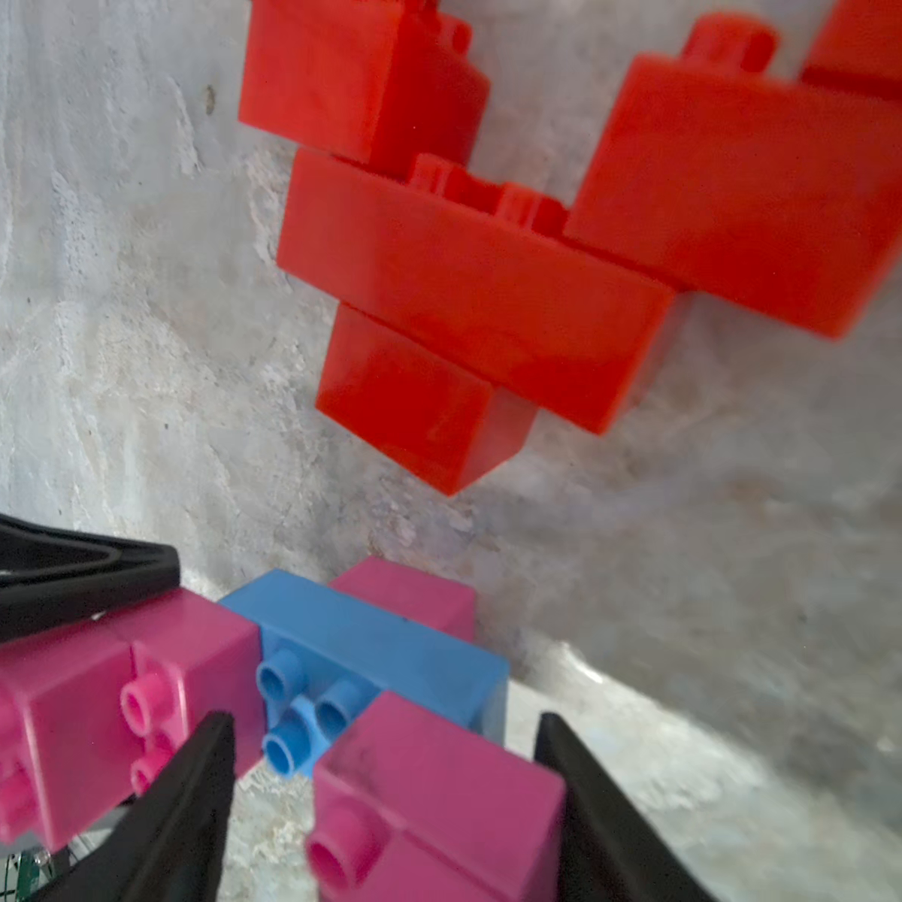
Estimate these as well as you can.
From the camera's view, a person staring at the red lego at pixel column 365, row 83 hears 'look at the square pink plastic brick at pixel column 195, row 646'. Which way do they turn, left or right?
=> Left
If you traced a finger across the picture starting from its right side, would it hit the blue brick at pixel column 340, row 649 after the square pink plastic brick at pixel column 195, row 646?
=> No
